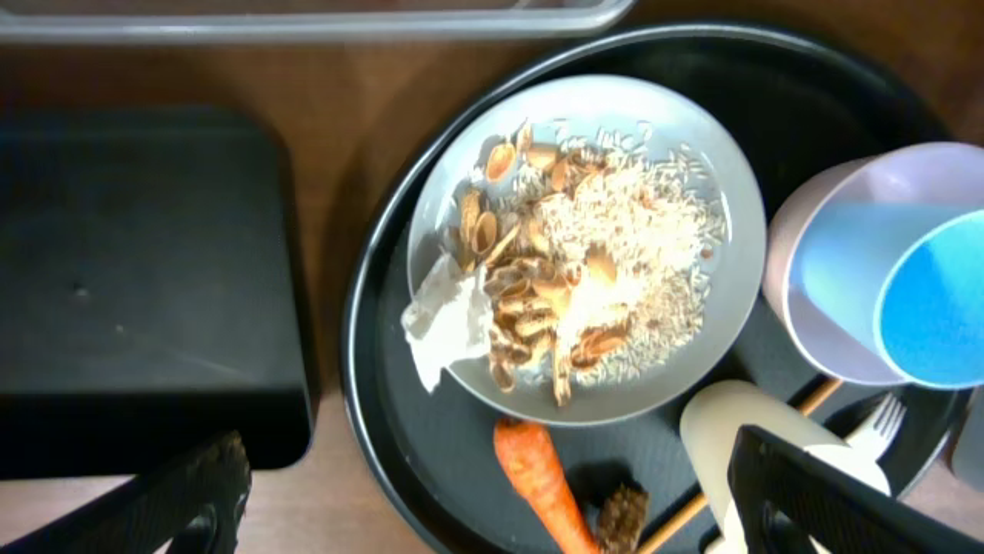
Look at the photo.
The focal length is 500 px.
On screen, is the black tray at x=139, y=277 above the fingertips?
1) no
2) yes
2
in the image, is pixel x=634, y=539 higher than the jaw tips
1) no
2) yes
1
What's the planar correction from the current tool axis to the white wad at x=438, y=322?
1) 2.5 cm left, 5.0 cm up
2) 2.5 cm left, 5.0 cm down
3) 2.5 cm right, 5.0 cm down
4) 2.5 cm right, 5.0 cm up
2
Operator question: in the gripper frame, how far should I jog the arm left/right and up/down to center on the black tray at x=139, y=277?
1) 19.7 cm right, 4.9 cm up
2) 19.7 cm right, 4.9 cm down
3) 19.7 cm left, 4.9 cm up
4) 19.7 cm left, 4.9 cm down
4
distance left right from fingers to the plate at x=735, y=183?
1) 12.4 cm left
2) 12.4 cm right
2
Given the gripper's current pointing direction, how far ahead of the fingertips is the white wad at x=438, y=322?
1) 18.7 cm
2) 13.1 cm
2
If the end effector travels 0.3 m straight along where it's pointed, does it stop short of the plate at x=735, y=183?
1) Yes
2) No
2
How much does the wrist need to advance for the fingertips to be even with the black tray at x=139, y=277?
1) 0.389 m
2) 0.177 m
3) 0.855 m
2
